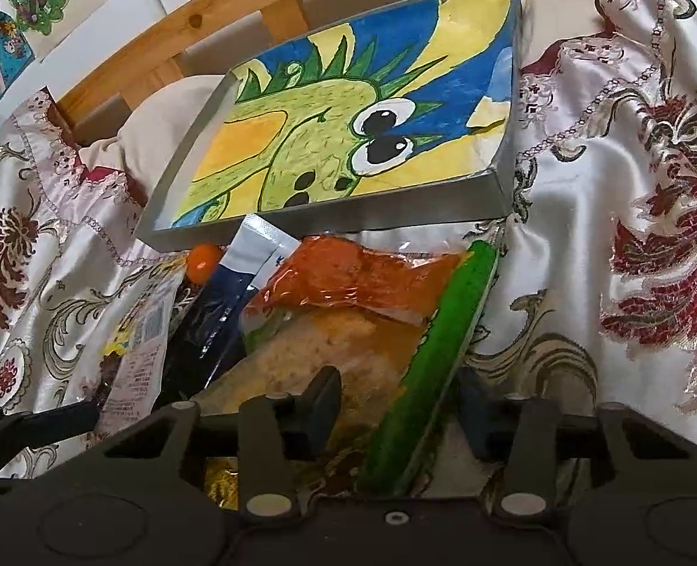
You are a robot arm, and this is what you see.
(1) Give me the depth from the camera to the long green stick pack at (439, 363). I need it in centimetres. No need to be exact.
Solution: Roughly 15 centimetres.
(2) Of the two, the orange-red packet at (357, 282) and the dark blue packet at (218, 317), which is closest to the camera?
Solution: the orange-red packet
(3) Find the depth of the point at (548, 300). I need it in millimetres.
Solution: Around 148 millimetres.
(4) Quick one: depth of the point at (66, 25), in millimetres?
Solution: It's about 520 millimetres away.
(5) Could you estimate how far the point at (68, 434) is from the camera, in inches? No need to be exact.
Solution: About 8 inches from the camera.
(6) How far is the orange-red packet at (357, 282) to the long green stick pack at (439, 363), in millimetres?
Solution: Roughly 69 millimetres.
